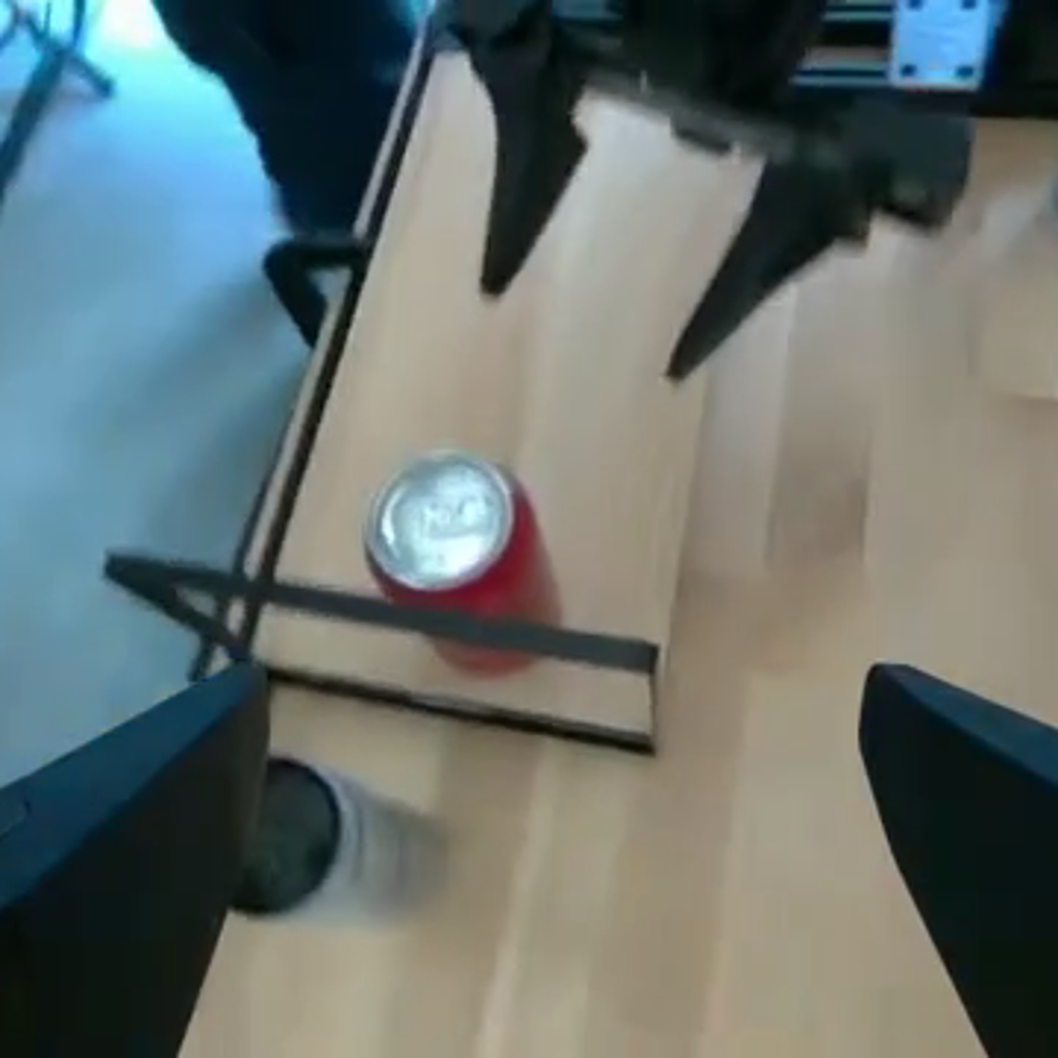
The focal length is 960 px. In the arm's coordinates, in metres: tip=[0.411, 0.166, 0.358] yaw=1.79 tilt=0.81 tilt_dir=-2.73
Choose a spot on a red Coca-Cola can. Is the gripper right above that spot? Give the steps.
Red Coca-Cola can: pixel (454, 539)
Where the gripper would land: (648, 914)
Gap right in the picture ≈ -0.053 m
Gap up in the picture ≈ 0.114 m
Picture right, in the arm's axes = (cos(yaw), sin(yaw)) = (cos(1.79), sin(1.79)) = (-0.217, 0.976)
Picture up, in the arm's axes = (-sin(yaw), cos(yaw)) = (-0.976, -0.217)
Move = gap right × picture right + gap up × picture up = -0.053 × (-0.217, 0.976) + 0.114 × (-0.976, -0.217) = (-0.100, -0.076) m
Goal = tip + move = (0.411, 0.166) + (-0.100, -0.076) = (0.311, 0.090) m
Length of the move = √((-0.100)² + (-0.076)²) = 0.126 m
Lined up (within 0.02 m)? 0.126 ≥ 0.02, so no
